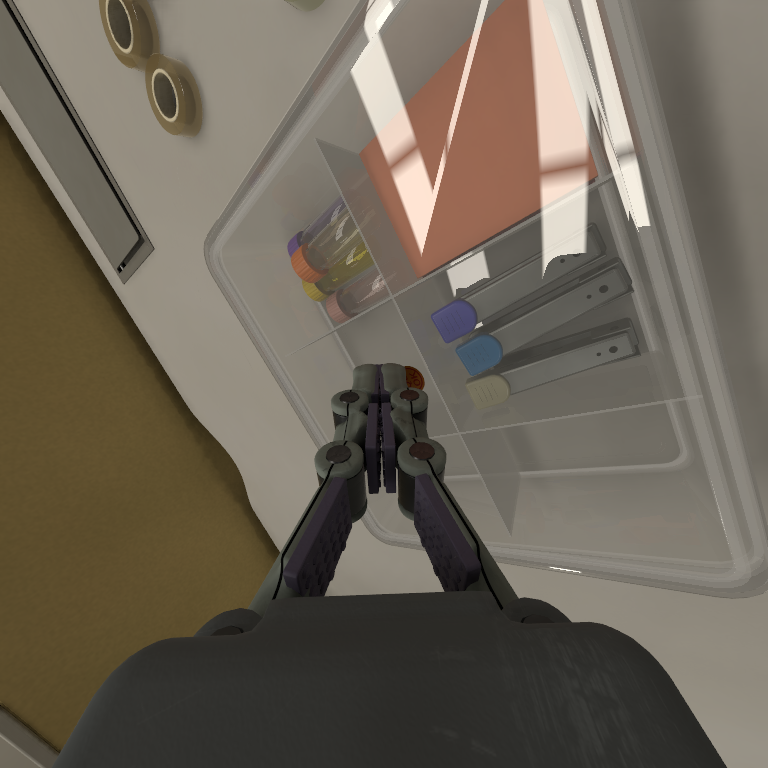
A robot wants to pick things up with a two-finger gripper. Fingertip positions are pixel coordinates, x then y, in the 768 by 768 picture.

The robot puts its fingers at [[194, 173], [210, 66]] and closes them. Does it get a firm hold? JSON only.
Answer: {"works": false, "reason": "slips"}

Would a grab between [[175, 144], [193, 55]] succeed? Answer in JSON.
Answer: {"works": true}

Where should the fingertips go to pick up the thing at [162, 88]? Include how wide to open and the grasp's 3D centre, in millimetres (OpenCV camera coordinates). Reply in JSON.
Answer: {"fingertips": [[172, 51], [186, 142]], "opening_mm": 51, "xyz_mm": [-151, -211, 227]}

